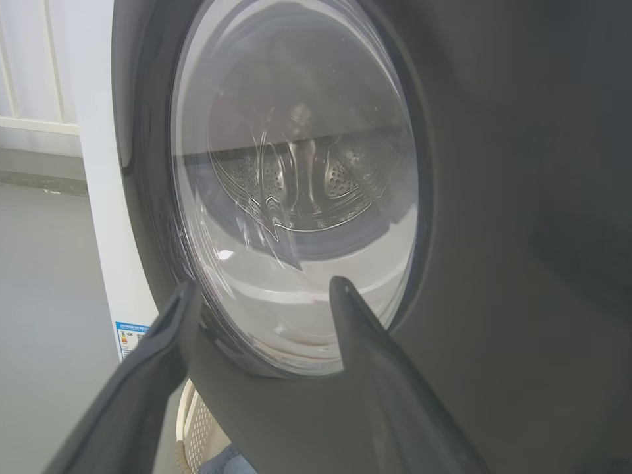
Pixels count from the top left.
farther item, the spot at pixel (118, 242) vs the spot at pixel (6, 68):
The spot at pixel (6, 68)
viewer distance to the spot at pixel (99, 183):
392 millimetres
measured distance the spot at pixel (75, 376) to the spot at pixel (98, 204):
365 millimetres
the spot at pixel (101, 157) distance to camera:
376 millimetres
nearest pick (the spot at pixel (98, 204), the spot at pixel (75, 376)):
The spot at pixel (98, 204)
